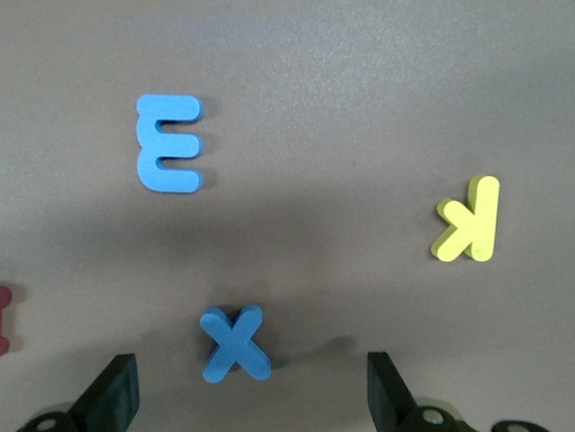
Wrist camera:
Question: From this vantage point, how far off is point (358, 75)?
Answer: 0.153 m

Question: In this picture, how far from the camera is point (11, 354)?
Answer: 0.175 m

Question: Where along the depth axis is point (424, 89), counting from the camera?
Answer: 0.154 m

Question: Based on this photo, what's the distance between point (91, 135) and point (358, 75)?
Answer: 0.108 m

